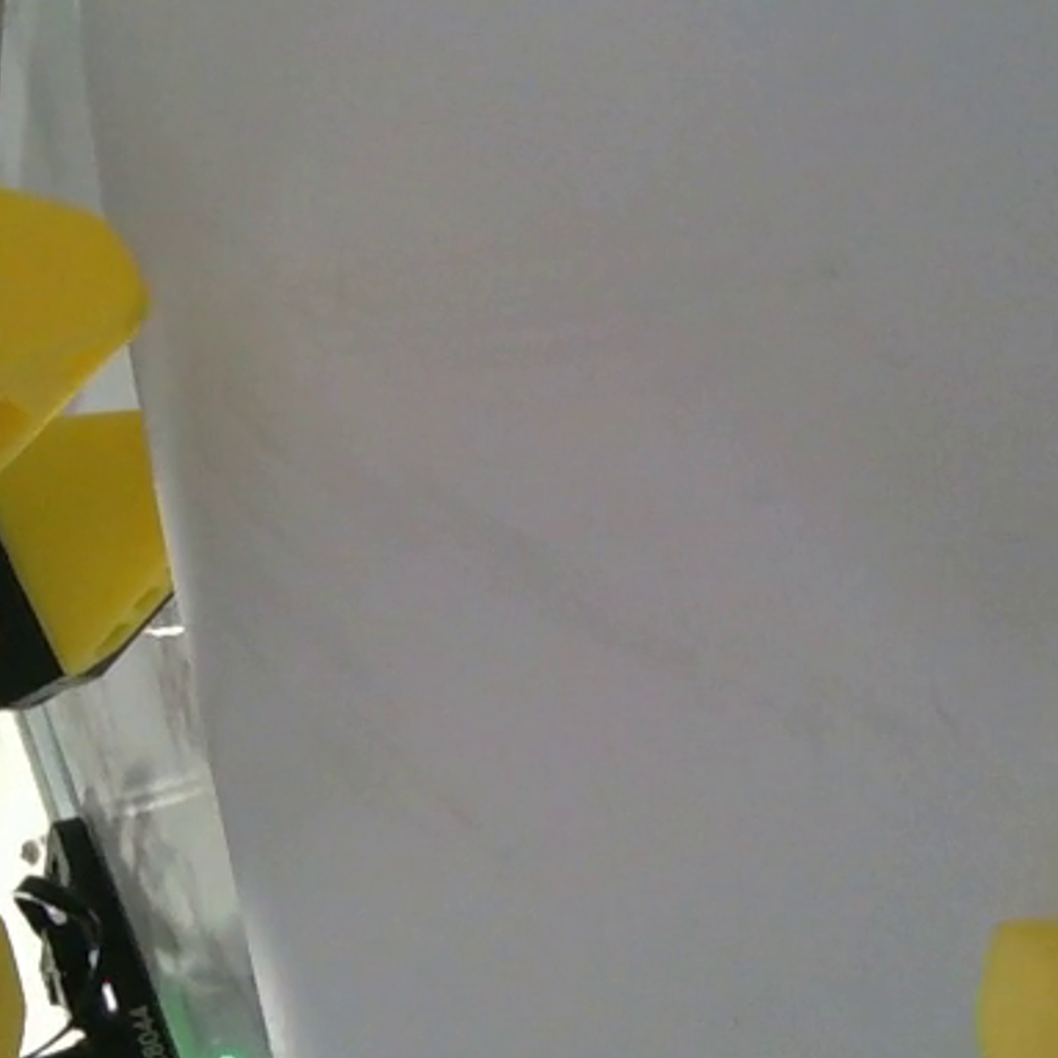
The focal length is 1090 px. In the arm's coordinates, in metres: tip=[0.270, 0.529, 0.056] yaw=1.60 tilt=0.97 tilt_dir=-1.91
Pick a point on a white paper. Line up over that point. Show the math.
White paper: pixel (716, 429)
Where the gripper would land: (808, 857)
Error right in the image ≈ -0.014 m
Error up in the image ≈ 0.045 m
Image right, in the arm's axes = (cos(yaw), sin(yaw)) = (cos(1.60), sin(1.60)) = (-0.029, 1.000)
Image up, in the arm's axes = (-sin(yaw), cos(yaw)) = (-1.000, -0.029)
Move = error right · image right + error up · image up = -0.014 · (-0.029, 1.000) + 0.045 · (-1.000, -0.029) = (-0.045, -0.015) m
New position = tip + move = (0.270, 0.529) + (-0.045, -0.015) = (0.225, 0.514) m
Length of the move = √((-0.045)² + (-0.015)²) = 0.047 m
Lined up already (within 0.02 m)? 0.047 ≥ 0.02, so no
